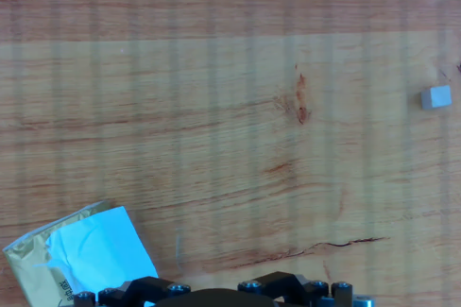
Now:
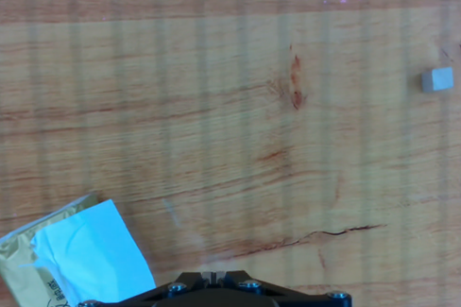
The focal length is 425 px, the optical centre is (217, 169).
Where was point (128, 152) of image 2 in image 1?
[141, 162]
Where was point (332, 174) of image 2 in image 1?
[336, 186]
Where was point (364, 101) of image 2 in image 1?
[366, 117]
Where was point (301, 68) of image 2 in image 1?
[306, 86]
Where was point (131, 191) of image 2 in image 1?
[143, 199]
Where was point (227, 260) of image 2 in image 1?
[233, 269]
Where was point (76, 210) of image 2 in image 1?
[91, 213]
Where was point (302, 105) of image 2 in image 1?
[307, 120]
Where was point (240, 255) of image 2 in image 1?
[246, 264]
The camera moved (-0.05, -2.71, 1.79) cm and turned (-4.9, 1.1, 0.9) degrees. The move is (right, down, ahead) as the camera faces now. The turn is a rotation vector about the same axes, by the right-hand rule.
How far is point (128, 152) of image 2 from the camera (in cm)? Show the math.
Same point in image 1: (141, 162)
Lens distortion: small
Without the rotation = (141, 162) rotated by (4.9, -1.1, -0.9) degrees = (132, 127)
Parallax in y = 127 - 152 = -25 px
Pixels from centre = 127 - 169 = -42 px
Depth = (focal length * move down - pixels from centre * move ahead) / parallax = (425 * (-2.71) - (-42) * 1.79) / (-25) = (-1151.75 - (-75.18)) / (-25) = -1076.57 / (-25) = 43.1 cm
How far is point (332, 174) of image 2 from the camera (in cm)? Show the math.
Same point in image 1: (336, 186)
Lens distortion: small
Without the rotation = (336, 186) rotated by (4.9, -1.1, -0.9) degrees = (327, 148)
Parallax in y = 148 - 174 = -26 px
Pixels from centre = 148 - 169 = -21 px
Depth = (focal length * move down - pixels from centre * move ahead) / parallax = (425 * (-2.71) - (-21) * 1.79) / (-26) = (-1151.75 - (-37.59)) / (-26) = -1114.16 / (-26) = 42.9 cm
